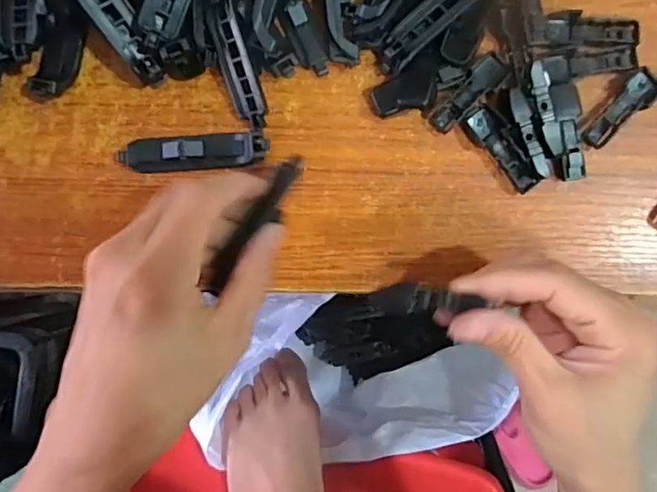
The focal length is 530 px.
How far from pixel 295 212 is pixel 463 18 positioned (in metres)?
0.135

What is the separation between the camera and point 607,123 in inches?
10.65

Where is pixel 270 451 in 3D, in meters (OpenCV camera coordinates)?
(-0.045, 0.170, 0.468)

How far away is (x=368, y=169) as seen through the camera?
0.928 ft

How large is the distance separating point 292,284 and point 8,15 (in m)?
0.186

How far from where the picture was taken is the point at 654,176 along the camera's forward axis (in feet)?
0.900

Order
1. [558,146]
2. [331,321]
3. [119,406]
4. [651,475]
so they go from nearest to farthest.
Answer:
[119,406], [558,146], [331,321], [651,475]

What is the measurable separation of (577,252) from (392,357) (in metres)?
0.396

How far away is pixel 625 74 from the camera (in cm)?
26.9

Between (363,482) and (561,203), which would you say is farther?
(363,482)

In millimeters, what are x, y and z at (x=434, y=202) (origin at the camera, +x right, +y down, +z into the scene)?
(58, -23, 281)

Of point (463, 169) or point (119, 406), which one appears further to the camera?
point (463, 169)

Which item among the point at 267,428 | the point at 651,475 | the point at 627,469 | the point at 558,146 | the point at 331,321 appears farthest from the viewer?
the point at 651,475

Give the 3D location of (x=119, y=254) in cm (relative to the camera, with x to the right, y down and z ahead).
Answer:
(-7.4, 0.2, 20.1)

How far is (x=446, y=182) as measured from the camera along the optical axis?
0.280 meters

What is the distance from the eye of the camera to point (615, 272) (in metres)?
0.278

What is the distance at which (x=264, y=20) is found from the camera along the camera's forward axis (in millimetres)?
259

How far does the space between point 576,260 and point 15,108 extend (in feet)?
1.007

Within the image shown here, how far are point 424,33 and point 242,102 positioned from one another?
101 millimetres

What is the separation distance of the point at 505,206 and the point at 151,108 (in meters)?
0.195

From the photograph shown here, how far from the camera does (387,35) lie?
0.877 feet

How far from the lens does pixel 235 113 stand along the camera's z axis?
0.928ft

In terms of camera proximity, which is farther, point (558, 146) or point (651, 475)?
point (651, 475)
